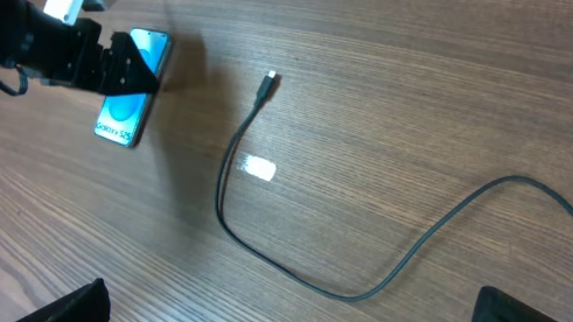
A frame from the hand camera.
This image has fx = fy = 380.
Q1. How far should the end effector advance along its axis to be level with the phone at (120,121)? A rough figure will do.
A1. 0.36 m

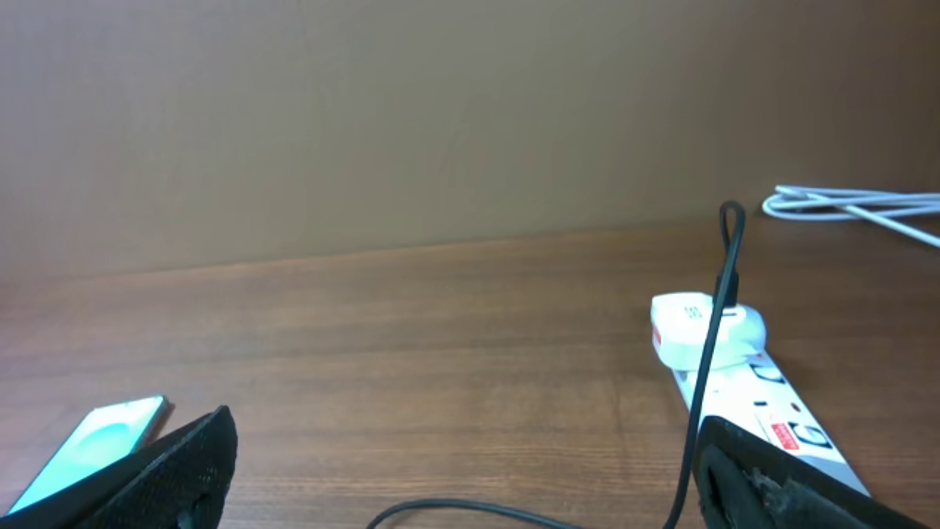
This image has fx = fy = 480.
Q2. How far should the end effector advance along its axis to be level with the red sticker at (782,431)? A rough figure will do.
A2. 0.14 m

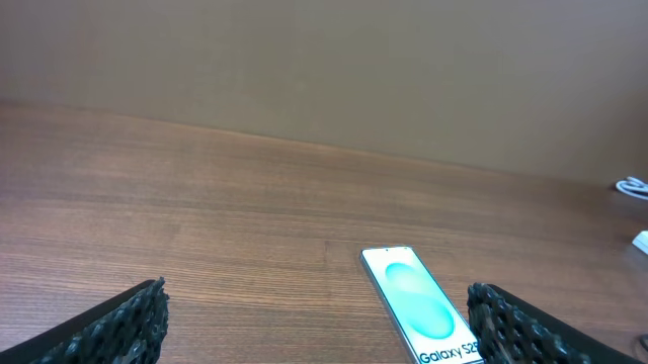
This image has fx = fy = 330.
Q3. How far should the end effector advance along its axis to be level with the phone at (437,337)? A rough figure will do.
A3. 0.13 m

